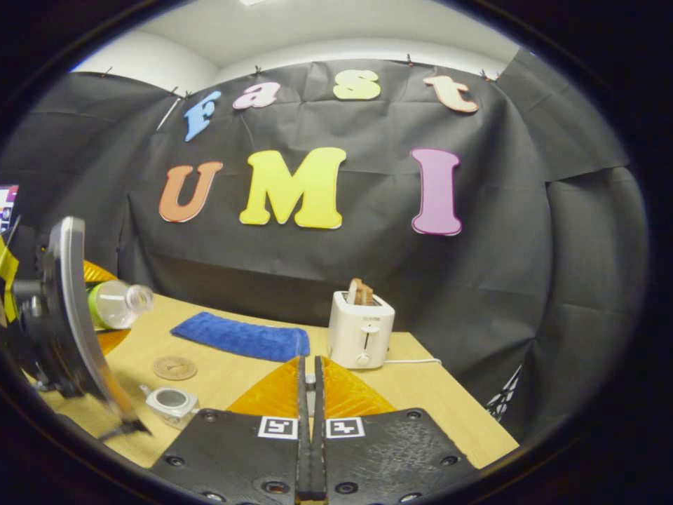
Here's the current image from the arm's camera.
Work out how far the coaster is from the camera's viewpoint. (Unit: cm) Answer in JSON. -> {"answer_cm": 30.6}
